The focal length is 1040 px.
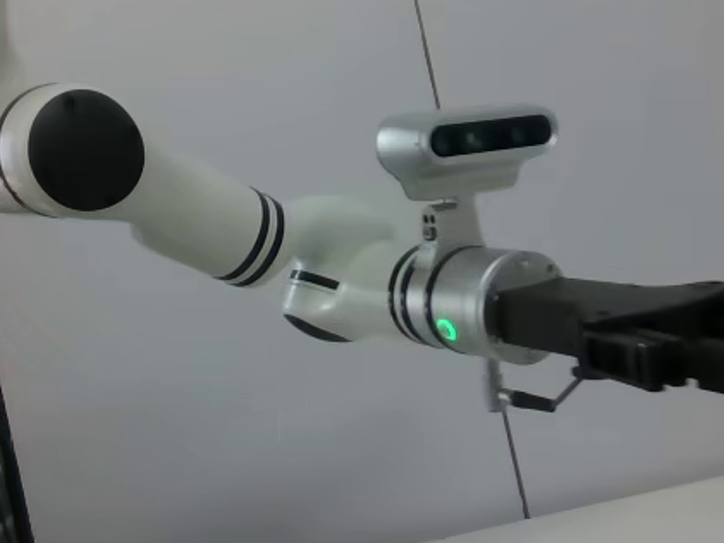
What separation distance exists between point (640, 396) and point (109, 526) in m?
0.442

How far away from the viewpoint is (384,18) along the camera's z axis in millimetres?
845

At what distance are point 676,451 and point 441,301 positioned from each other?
415 millimetres

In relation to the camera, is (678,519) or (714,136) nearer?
(678,519)

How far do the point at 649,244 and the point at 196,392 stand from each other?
39.0 centimetres

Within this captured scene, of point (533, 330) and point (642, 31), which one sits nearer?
point (533, 330)

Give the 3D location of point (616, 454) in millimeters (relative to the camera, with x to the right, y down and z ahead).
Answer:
(208, 150, 866)

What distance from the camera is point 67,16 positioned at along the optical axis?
825mm

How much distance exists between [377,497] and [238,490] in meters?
0.112

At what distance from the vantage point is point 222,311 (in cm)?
83.9

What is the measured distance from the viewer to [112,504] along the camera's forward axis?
83.3cm

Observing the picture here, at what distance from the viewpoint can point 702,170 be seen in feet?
2.851

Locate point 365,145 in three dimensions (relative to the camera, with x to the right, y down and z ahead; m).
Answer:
(0.003, -0.103, 0.846)

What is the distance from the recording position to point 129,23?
0.829 meters

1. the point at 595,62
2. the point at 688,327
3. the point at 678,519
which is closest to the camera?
the point at 688,327

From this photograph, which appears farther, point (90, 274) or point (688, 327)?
point (90, 274)

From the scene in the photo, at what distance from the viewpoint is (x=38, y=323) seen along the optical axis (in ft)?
2.715

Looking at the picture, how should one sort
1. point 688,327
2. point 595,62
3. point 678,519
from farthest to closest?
point 595,62 → point 678,519 → point 688,327

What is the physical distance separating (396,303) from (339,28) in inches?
13.73

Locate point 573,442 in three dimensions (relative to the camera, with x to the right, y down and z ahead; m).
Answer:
(0.173, 0.140, 0.863)

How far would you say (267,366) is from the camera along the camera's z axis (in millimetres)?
842

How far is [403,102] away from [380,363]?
0.214 m

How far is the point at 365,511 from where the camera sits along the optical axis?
848mm
